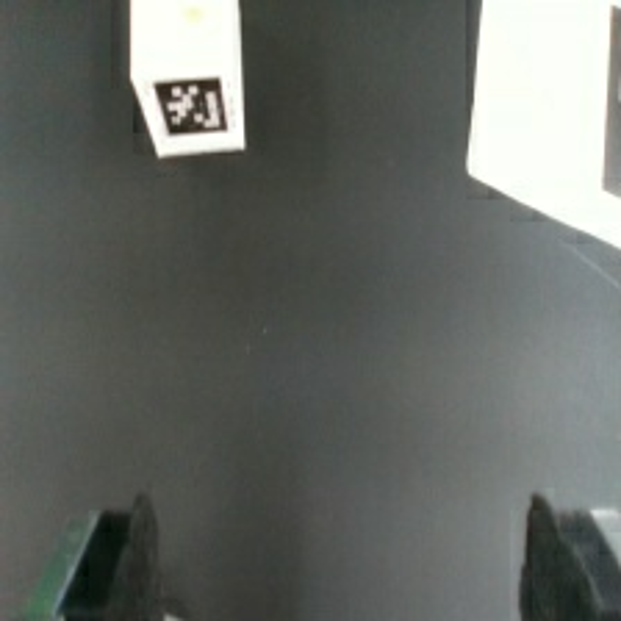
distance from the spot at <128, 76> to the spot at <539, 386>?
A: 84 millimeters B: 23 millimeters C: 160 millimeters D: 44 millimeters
C
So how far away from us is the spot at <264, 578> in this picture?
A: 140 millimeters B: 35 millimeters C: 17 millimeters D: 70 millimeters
A
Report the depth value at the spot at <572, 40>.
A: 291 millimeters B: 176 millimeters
B
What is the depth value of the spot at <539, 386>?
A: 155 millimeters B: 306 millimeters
A
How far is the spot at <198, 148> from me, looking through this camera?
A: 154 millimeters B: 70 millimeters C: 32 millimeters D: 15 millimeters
A
